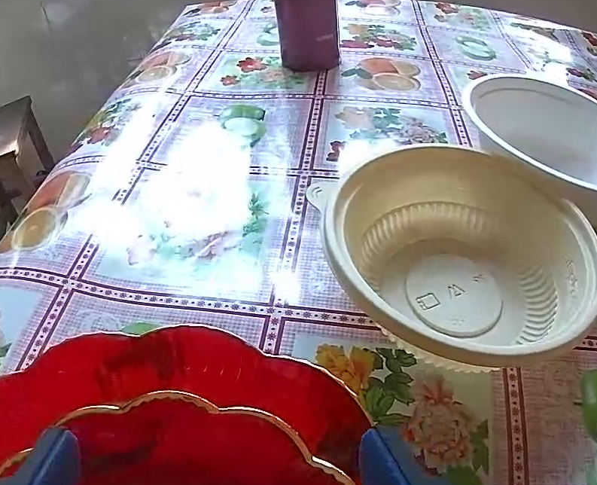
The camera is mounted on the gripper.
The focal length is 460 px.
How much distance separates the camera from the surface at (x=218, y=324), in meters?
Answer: 0.233
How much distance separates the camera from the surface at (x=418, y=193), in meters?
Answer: 0.263
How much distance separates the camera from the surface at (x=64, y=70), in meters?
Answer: 1.419
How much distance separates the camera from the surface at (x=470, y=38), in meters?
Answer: 0.545
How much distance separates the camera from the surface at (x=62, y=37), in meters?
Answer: 1.330
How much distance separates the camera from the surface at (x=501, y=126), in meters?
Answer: 0.323
